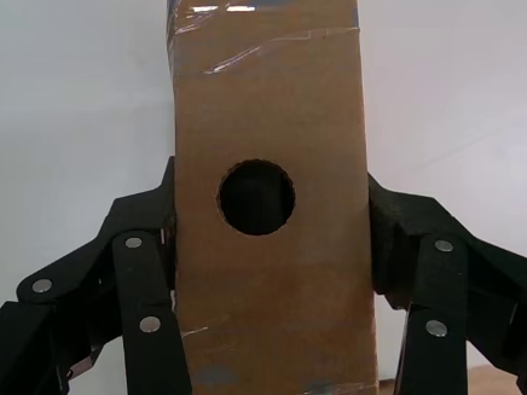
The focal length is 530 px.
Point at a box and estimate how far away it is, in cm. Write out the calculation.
Location: (273, 269)
Edges: (175, 150), (364, 141)
Size in the image = sqrt((364 - 175)**2 + (150 - 141)**2) = 189 px
Actual size ~ 5.0 cm
Depth = focal length * actual size / size in the image = 530 * 5.0 / 189 = 14.0 cm
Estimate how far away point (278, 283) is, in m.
0.135
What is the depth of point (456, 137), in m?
0.383
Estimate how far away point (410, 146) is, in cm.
37.9
